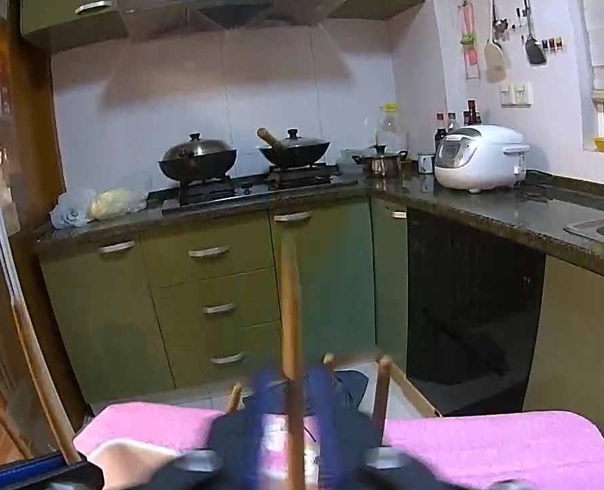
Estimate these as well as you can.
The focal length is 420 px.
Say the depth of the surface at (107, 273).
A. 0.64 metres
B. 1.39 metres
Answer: B. 1.39 metres
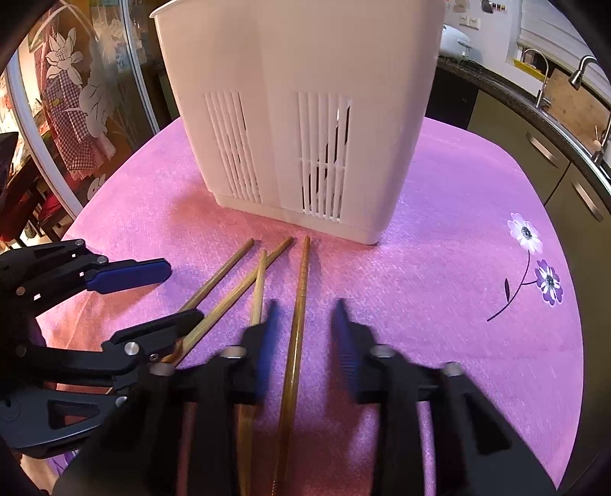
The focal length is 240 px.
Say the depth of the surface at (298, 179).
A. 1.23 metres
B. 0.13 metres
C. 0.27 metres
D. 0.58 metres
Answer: B. 0.13 metres
